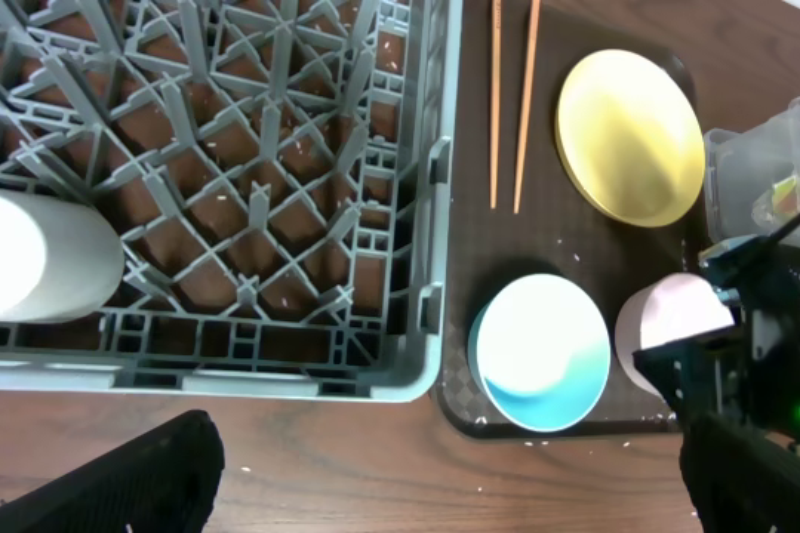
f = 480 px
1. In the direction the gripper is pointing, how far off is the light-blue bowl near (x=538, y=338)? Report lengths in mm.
Something like 273 millimeters.
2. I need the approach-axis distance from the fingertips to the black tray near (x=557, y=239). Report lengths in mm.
Looks like 341 millimeters.
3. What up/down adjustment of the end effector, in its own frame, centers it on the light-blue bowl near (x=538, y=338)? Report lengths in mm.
It's 164 millimeters down.
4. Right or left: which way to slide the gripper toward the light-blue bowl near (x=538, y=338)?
right
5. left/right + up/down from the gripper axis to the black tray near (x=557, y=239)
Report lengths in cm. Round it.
It's 10 centimeters to the right and 10 centimeters down in the gripper's frame.
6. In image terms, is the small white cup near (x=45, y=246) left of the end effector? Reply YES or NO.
YES.
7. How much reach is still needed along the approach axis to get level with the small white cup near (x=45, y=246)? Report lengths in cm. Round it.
About 13 centimeters along the axis.
